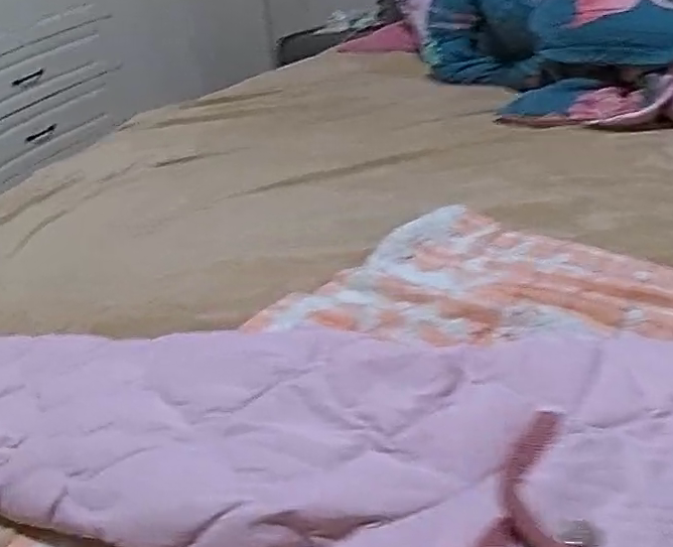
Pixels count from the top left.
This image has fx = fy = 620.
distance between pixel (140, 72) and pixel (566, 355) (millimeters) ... 2257
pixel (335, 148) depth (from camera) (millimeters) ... 882
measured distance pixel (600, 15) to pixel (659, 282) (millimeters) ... 621
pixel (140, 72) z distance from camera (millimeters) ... 2231
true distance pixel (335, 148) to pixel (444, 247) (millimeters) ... 388
